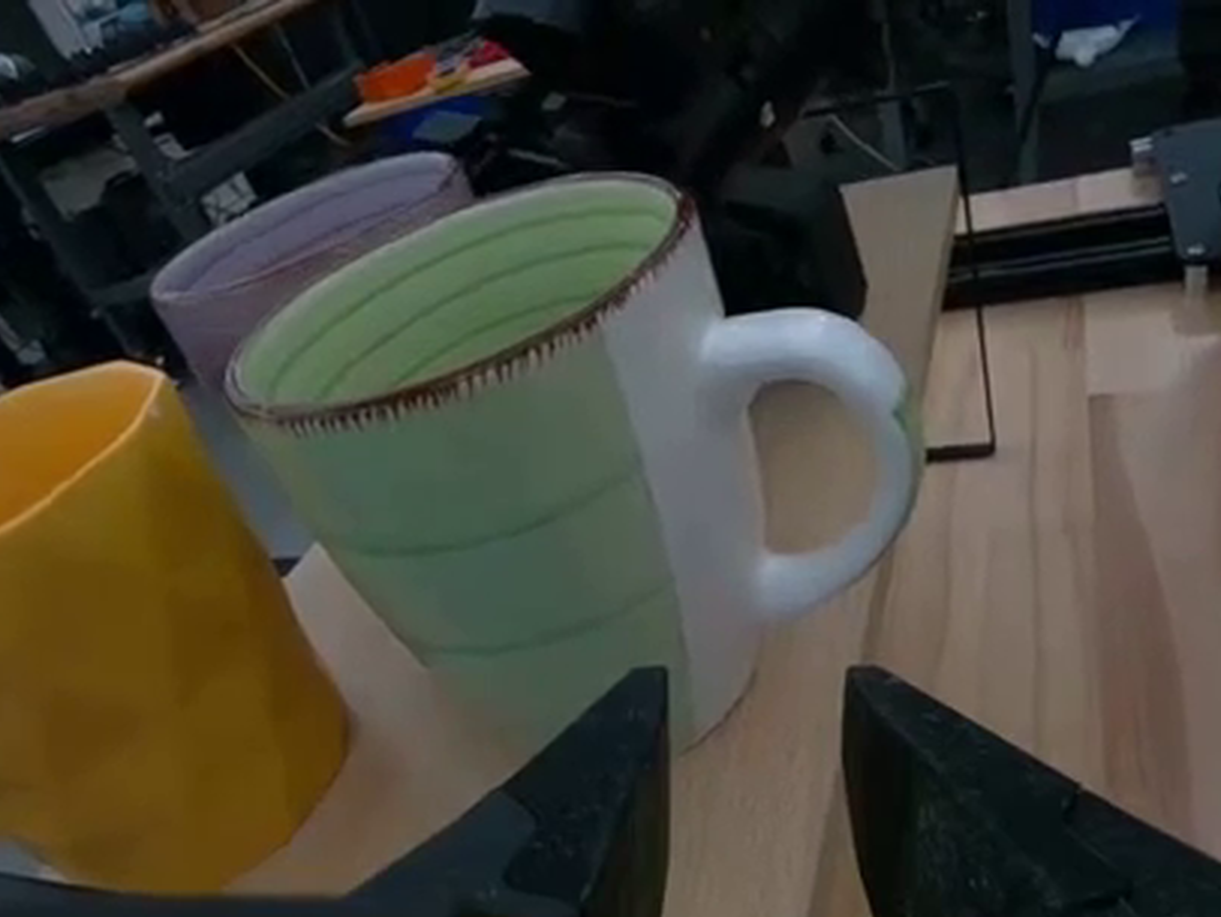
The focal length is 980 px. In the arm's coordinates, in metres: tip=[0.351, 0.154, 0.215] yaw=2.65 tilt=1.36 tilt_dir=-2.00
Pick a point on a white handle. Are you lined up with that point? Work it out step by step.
White handle: at (801, 344)
Going straight down, the gripper lands: below the image
Offset right in the image ≈ 0.014 m
Offset up in the image ≈ 0.070 m
Image right, in the arm's axes = (cos(yaw), sin(yaw)) = (cos(2.65), sin(2.65)) = (-0.882, 0.472)
Image up, in the arm's axes = (-sin(yaw), cos(yaw)) = (-0.472, -0.882)
Move = offset right × image right + offset up × image up = 0.014 × (-0.882, 0.472) + 0.070 × (-0.472, -0.882) = (-0.045, -0.055) m
New position = tip + move = (0.351, 0.154) + (-0.045, -0.055) = (0.306, 0.099) m
Length of the move = √((-0.045)² + (-0.055)²) = 0.071 m
Lined up (within 0.02 m)? 0.071 ≥ 0.02, so no
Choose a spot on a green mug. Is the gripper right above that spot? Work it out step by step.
Green mug: at (491, 389)
Going straight down, the gripper lands: below the image
Offset right in the image ≈ -0.030 m
Offset up in the image ≈ 0.047 m
Image right, in the arm's axes = (cos(yaw), sin(yaw)) = (cos(2.65), sin(2.65)) = (-0.882, 0.472)
Image up, in the arm's axes = (-sin(yaw), cos(yaw)) = (-0.472, -0.882)
Move = offset right × image right + offset up × image up = -0.030 × (-0.882, 0.472) + 0.047 × (-0.472, -0.882) = (0.004, -0.056) m
New position = tip + move = (0.351, 0.154) + (0.004, -0.056) = (0.355, 0.098) m
Length of the move = √(0.004² + (-0.056)²) = 0.056 m
Lined up (within 0.02 m)? 0.056 ≥ 0.02, so no
